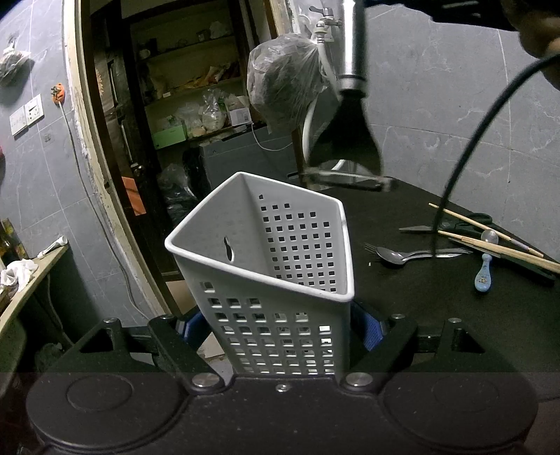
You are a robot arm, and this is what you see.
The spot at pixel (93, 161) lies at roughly 26.1 in from the camera.
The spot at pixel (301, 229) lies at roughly 8.0 in from the camera.
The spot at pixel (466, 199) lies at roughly 17.0 in from the camera.
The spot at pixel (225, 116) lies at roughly 72.0 in from the camera.
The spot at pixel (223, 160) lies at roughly 44.6 in from the camera.
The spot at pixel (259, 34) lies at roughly 51.2 in from the camera.
